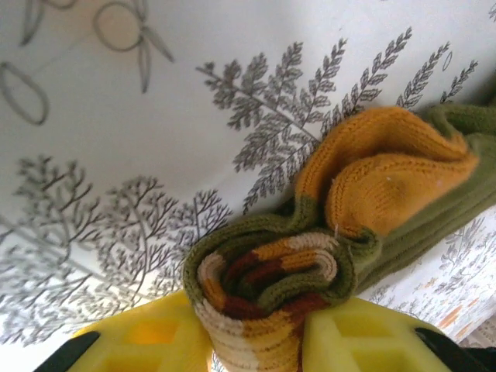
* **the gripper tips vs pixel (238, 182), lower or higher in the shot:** lower
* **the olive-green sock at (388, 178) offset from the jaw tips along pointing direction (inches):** 0.3
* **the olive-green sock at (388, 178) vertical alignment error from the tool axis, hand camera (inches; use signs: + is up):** 1.5
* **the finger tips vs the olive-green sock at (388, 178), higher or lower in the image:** lower
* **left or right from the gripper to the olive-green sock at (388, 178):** right
